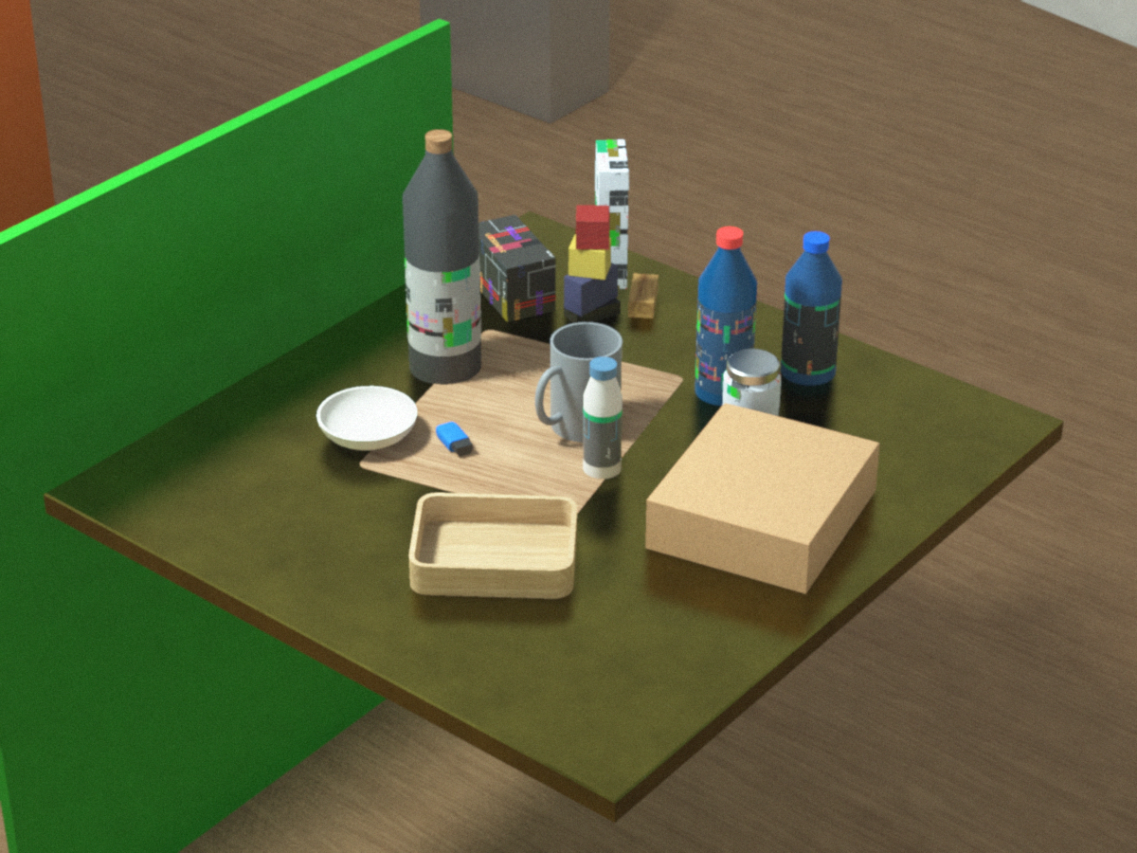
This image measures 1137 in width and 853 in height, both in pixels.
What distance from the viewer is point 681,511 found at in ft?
8.889

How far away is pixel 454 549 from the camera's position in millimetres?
2753

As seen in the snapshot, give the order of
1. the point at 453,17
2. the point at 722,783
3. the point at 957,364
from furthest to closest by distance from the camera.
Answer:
the point at 453,17 → the point at 957,364 → the point at 722,783

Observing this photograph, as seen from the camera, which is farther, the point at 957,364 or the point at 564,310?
the point at 957,364

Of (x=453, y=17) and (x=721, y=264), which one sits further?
(x=453, y=17)

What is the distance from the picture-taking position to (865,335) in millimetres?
4691

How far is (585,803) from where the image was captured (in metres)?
2.449

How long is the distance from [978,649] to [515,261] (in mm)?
1185

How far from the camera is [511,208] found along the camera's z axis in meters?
5.100

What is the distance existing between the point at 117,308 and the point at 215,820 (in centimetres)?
87.8

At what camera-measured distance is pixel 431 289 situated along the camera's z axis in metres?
2.964

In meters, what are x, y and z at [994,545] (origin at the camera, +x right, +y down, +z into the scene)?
(0.698, 0.195, 4.141)

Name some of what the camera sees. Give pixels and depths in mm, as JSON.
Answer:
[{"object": "block", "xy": [642, 296], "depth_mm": 3168}, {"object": "box", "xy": [515, 269], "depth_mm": 3122}]

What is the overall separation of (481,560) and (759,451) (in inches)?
13.14

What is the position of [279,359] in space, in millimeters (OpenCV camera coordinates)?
(-352, -82, 3084)

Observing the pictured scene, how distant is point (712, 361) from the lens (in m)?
2.970

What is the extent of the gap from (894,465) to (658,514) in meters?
0.328

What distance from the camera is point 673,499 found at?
8.933 ft
